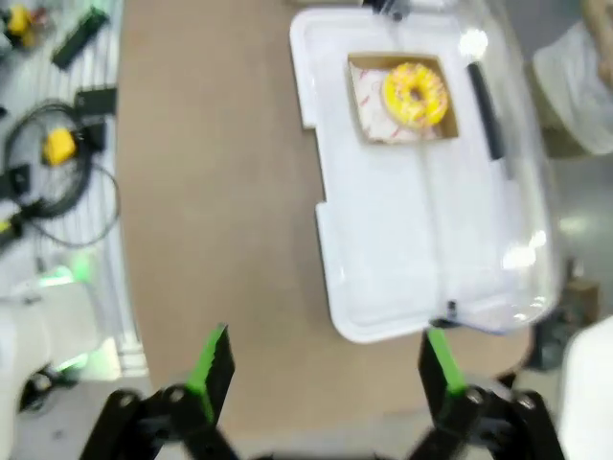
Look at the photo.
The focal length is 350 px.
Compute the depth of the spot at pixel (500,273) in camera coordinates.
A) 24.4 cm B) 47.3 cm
B)
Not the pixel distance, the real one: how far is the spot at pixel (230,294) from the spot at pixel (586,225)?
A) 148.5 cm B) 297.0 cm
A)
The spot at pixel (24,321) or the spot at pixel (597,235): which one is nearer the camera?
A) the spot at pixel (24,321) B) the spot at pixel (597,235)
A)
